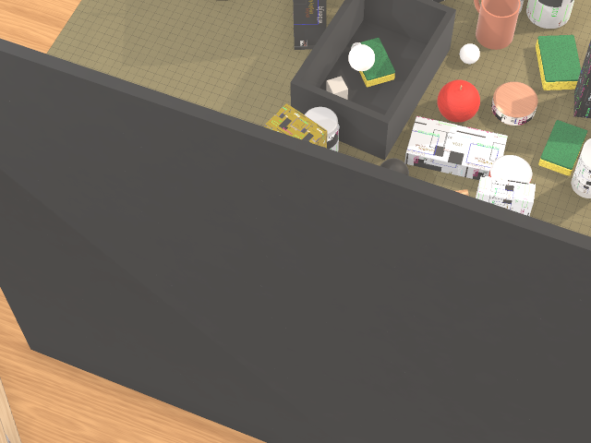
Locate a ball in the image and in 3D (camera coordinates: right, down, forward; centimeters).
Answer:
(469, 53), at (34.1, -32.8, 233.7)

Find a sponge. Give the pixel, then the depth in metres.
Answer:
(562, 148), 2.230 metres

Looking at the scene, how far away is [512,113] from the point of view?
2263 mm

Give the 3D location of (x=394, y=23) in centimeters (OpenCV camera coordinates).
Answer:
(19.8, -39.6, 238.6)

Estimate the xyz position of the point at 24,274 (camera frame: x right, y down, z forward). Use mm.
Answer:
(-559, 109, 2461)

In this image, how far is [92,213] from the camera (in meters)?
2.08

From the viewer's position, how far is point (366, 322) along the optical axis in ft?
6.58

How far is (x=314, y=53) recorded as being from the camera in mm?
2235

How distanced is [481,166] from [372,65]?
309 millimetres

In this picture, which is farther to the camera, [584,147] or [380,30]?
[380,30]

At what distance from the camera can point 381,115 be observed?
2.16 m

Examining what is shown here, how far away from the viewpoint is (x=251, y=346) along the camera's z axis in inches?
90.30

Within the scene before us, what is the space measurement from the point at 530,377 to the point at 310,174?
0.54m

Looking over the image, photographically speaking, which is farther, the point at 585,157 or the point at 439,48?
the point at 439,48

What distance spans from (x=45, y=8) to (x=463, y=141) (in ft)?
5.33

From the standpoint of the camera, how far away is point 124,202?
1.99 m

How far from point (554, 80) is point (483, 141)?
20.8cm

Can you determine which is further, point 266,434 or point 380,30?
point 266,434

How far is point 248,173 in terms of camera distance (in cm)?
174.6
